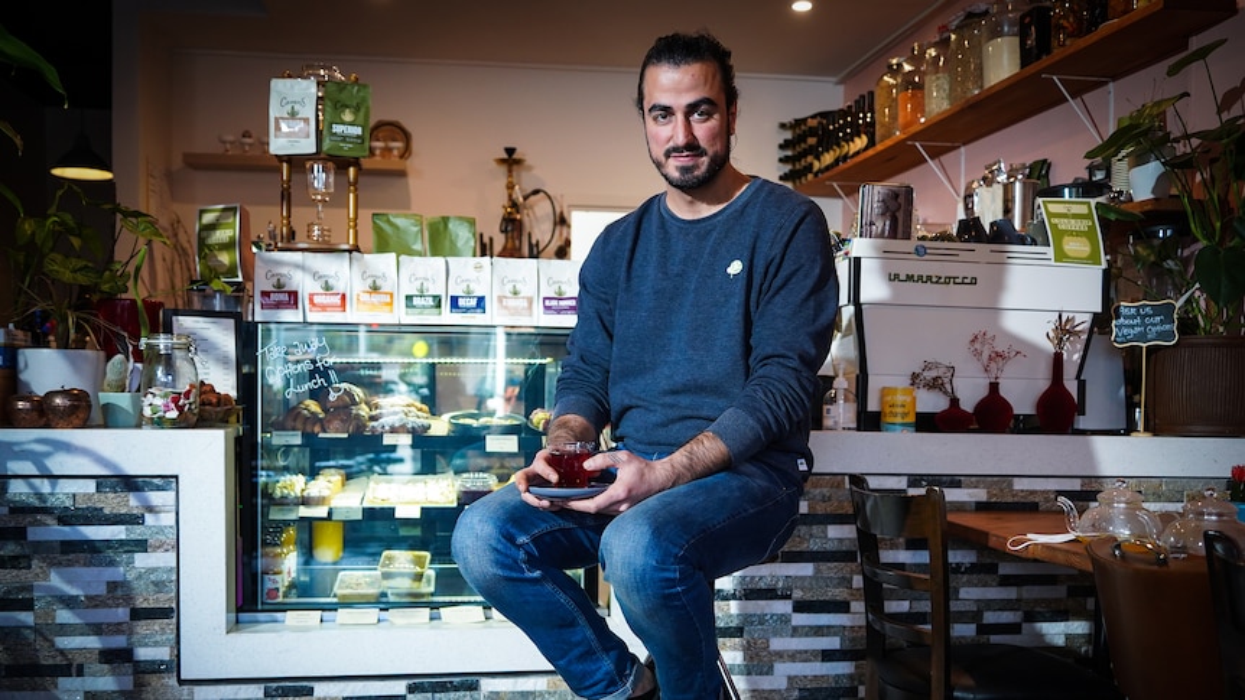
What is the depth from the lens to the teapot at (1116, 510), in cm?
181.8
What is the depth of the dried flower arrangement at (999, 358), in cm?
250.4
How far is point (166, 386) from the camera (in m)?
2.311
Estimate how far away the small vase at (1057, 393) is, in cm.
249.6
